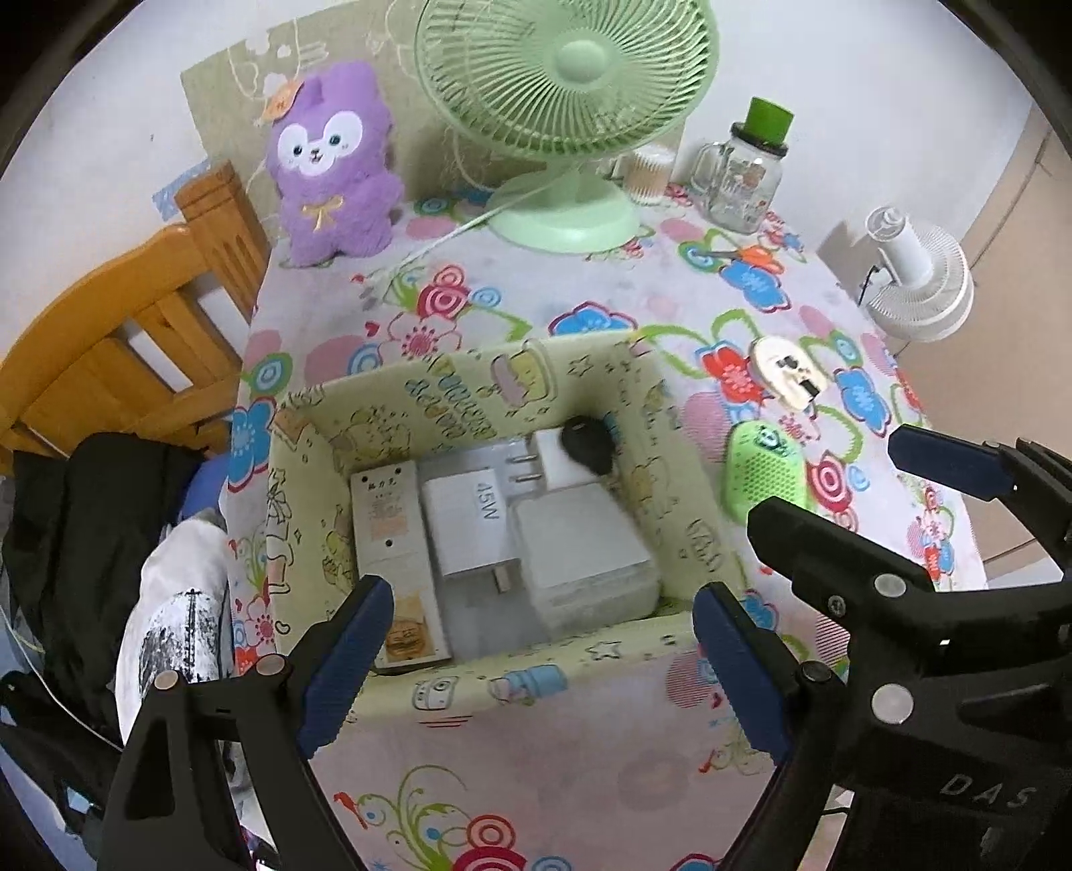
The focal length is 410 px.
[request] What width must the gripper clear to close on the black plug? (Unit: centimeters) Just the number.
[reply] 3.5
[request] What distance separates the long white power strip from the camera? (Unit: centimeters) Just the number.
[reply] 22.1
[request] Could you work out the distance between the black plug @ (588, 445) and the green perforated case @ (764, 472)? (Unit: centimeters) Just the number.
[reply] 14.3
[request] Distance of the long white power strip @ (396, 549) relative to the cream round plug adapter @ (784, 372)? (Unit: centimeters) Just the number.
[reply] 34.2
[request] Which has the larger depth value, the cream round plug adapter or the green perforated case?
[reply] cream round plug adapter
